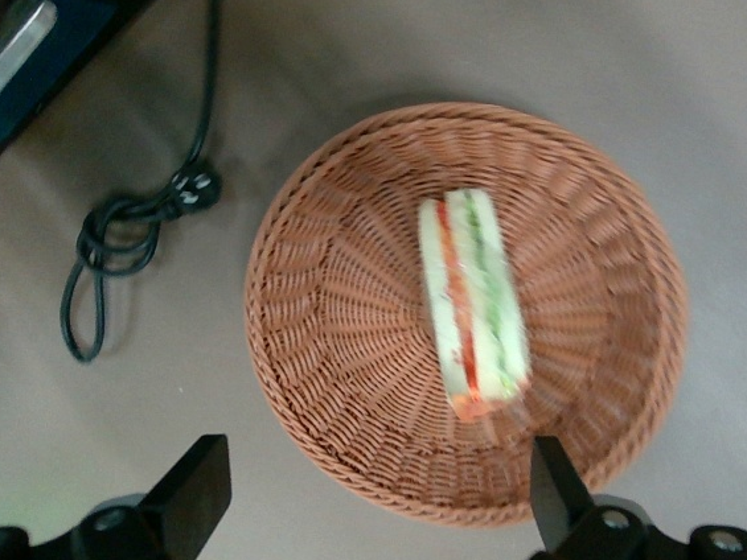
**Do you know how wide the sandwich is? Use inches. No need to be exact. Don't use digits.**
two inches

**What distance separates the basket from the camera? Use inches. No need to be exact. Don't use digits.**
sixteen inches

